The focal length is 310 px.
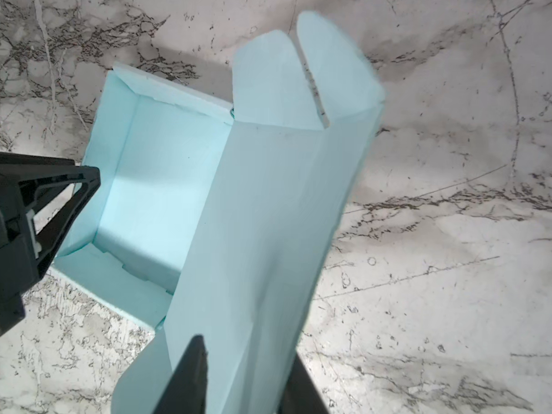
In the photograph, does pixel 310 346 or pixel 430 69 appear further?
pixel 310 346

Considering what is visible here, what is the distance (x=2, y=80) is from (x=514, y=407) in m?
0.486

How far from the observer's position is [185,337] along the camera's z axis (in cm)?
18.2

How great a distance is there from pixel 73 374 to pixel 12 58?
292mm

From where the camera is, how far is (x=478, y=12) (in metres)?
0.206

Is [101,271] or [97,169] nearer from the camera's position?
[97,169]

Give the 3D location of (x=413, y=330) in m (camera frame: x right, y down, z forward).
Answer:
(0.090, 0.076, 0.224)

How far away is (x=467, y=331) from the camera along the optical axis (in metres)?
0.219

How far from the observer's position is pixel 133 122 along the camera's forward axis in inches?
9.76

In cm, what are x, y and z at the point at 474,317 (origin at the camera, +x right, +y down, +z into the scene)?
(12.5, 6.5, 21.8)

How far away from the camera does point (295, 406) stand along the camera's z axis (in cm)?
7.0

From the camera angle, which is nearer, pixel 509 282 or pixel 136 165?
pixel 509 282

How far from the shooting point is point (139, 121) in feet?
0.810

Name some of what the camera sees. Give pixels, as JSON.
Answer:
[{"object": "paper box", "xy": [271, 211]}]

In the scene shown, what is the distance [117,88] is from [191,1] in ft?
0.304

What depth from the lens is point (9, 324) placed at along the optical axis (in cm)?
13.9

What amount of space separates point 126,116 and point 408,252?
0.237 m

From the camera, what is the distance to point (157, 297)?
24.3 cm
